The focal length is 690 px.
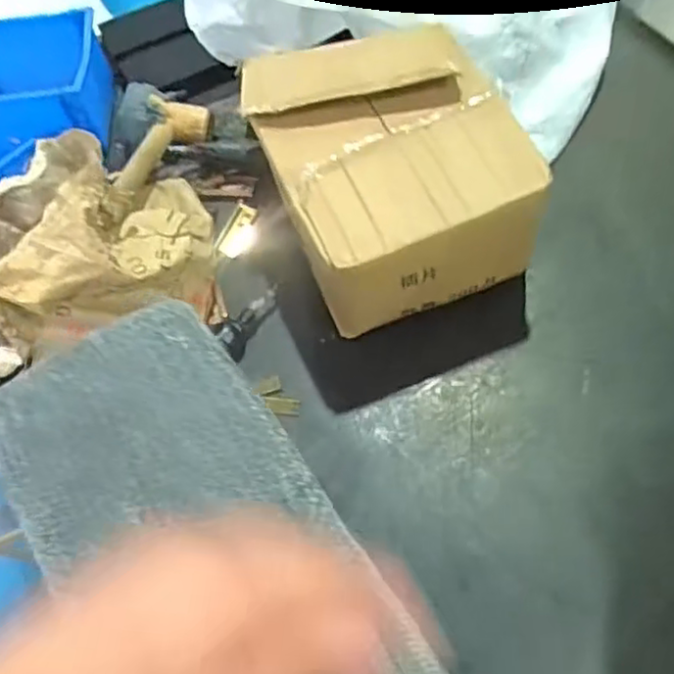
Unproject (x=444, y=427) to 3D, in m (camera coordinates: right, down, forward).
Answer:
(0.134, 0.113, 0.855)

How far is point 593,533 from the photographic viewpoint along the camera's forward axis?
78.1 cm

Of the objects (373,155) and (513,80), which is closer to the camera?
(373,155)

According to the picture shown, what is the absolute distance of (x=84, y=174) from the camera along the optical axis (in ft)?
2.43

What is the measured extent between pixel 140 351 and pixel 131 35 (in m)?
0.94

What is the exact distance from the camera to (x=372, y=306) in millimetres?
861

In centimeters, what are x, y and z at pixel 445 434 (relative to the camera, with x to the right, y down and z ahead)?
(13.4, 12.1, 85.0)

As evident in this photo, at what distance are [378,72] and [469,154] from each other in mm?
154

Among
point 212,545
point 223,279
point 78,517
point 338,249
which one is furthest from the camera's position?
point 223,279

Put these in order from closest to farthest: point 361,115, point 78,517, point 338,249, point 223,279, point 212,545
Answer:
point 212,545 < point 78,517 < point 338,249 < point 361,115 < point 223,279

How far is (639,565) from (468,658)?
0.21 m

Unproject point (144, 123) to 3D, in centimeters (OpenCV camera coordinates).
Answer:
(-28.9, -32.0, 103.1)

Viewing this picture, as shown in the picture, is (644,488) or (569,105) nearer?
(644,488)

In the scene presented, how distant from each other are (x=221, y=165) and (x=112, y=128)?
8.49 inches

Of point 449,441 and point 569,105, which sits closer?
point 449,441

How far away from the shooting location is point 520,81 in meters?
1.01

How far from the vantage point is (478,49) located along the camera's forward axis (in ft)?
3.12

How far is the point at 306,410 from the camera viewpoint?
2.899 ft

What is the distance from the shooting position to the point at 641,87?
1.06 meters

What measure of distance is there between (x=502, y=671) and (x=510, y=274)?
0.47 metres

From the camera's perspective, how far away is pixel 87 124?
3.348ft

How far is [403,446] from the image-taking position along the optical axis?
84.4 centimetres
